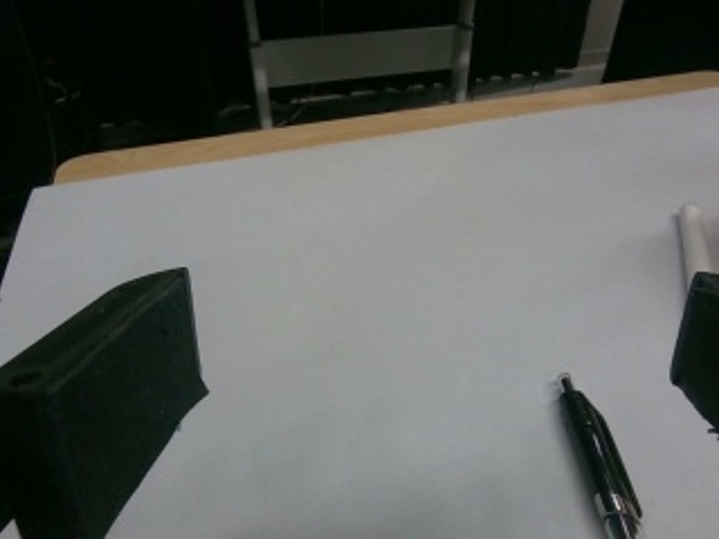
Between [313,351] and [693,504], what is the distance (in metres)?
0.161

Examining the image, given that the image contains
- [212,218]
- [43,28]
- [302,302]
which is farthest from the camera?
[43,28]

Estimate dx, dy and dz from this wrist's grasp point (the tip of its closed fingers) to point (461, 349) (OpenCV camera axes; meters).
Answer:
(0.032, 0.030, 0.115)

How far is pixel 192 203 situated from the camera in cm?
34.0

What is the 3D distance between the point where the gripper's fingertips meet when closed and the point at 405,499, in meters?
0.096

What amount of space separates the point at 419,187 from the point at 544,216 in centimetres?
9.0

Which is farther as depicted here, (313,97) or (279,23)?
(313,97)

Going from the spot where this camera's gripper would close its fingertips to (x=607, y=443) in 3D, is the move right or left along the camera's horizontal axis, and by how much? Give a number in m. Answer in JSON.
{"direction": "right", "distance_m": 0.077}

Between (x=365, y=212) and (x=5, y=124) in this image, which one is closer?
(x=365, y=212)

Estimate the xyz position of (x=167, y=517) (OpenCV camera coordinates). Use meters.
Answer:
(-0.066, 0.086, 0.172)

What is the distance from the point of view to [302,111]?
2143 mm

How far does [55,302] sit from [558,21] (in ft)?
9.141

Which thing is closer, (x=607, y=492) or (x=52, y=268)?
(x=607, y=492)

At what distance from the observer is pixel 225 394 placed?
8.38 inches

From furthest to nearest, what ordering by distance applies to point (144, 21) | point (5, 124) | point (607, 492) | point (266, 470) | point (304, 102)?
1. point (304, 102)
2. point (144, 21)
3. point (5, 124)
4. point (266, 470)
5. point (607, 492)

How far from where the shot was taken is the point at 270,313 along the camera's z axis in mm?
251

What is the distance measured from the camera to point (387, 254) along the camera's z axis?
0.289 m

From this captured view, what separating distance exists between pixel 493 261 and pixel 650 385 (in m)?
0.105

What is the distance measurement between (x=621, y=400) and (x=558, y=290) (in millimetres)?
73

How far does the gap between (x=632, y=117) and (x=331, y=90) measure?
6.321 feet

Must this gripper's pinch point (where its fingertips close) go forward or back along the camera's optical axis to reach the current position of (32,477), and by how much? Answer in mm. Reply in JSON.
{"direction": "back", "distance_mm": 52}

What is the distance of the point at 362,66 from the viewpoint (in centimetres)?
177.3

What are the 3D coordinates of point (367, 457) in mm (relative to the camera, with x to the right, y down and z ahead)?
(3, 72, 187)

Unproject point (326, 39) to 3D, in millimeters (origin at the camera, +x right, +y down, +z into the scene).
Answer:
(-109, -790, 1679)

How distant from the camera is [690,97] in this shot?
1.629ft

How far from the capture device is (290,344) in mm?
234

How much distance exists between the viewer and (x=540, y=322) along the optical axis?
24.0 cm
